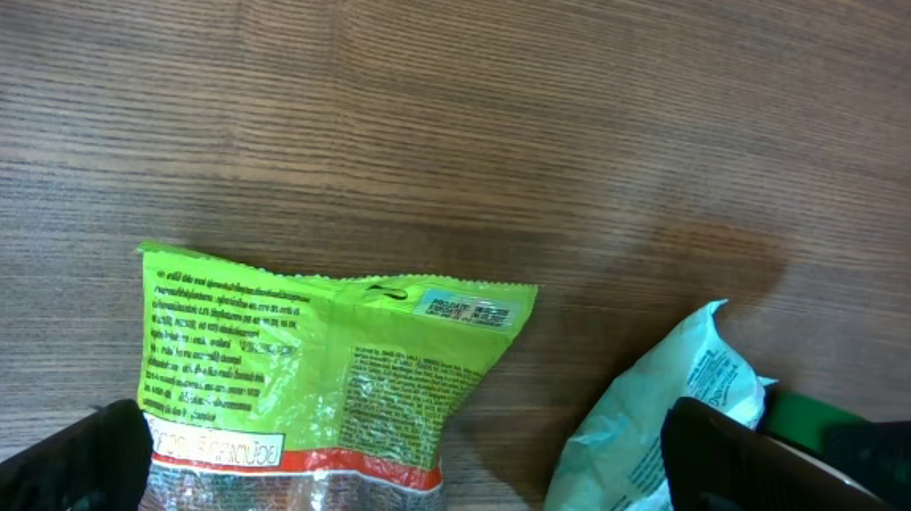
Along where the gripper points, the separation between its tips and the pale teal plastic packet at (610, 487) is 7.7 centimetres.
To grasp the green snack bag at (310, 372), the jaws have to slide left.
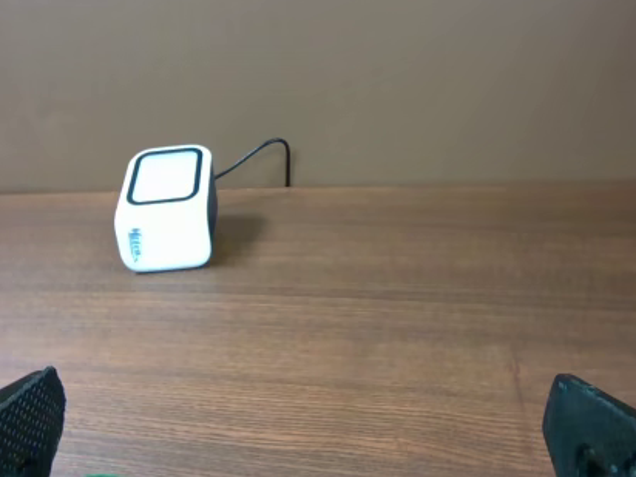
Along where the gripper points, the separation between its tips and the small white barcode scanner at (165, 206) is 35.9 centimetres.
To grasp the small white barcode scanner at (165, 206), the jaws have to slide left.
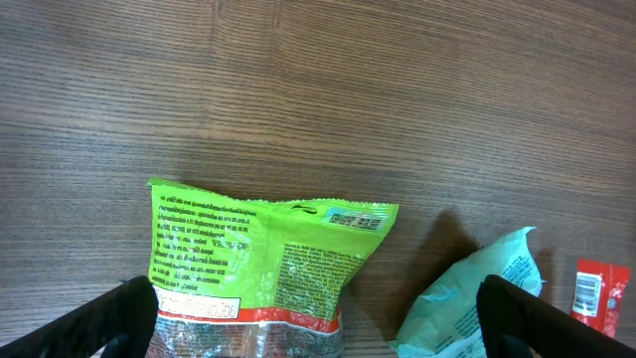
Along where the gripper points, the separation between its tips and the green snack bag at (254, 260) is 7.1 centimetres.
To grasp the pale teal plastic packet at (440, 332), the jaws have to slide right.
